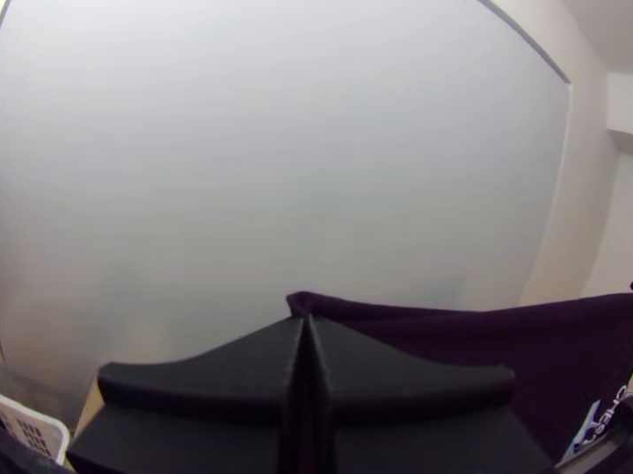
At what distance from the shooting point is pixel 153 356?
623 mm

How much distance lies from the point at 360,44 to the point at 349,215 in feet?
1.212

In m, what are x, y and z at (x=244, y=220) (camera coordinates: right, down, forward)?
(-0.141, -0.032, 0.588)

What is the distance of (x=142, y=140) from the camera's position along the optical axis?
47.9 centimetres

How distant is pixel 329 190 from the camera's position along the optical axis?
61.6 cm

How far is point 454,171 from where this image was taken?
70.2cm

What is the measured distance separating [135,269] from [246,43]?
503 mm

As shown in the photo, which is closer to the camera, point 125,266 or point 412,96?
point 125,266

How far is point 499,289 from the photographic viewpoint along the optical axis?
921 millimetres

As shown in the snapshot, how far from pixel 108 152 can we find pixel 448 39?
81.5cm

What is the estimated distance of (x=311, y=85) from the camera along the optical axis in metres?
0.530

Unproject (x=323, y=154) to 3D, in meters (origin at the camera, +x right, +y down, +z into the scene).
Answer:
(0.016, -0.163, 0.588)

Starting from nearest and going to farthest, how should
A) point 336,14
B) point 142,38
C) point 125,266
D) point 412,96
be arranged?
point 142,38 < point 336,14 < point 125,266 < point 412,96

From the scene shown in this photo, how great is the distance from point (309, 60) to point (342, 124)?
0.145 m

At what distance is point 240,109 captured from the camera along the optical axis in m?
0.508

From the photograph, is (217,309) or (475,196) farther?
(475,196)

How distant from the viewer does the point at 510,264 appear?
90.2 centimetres

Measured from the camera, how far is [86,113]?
425 mm

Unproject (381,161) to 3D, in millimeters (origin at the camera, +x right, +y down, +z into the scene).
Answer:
(142, -164, 630)

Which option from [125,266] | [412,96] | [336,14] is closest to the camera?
[336,14]

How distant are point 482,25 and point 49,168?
3.718 ft

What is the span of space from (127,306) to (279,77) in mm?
577

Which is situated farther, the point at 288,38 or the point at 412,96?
the point at 412,96
